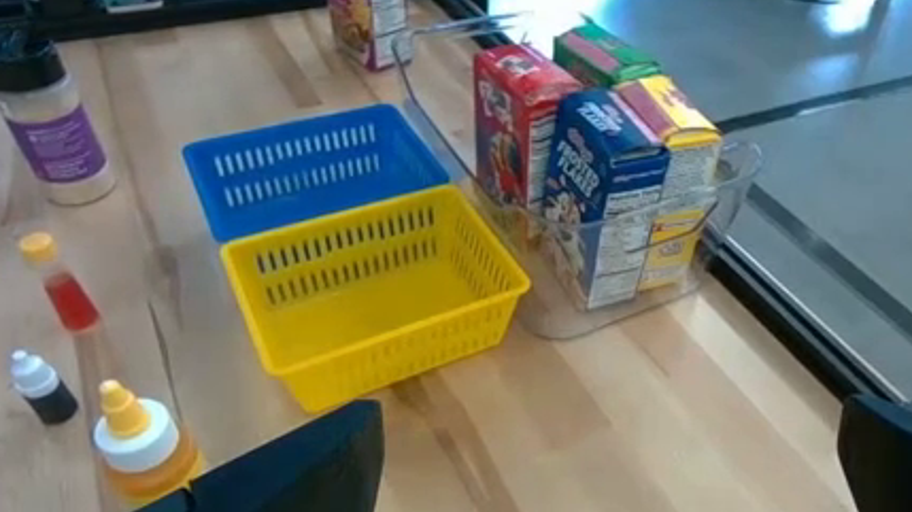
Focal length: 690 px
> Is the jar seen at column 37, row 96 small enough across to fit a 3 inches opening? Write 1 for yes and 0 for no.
1
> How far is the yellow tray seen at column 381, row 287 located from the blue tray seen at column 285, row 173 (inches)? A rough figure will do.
around 5 inches
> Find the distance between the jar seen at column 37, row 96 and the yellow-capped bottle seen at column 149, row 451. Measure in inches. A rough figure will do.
around 13 inches
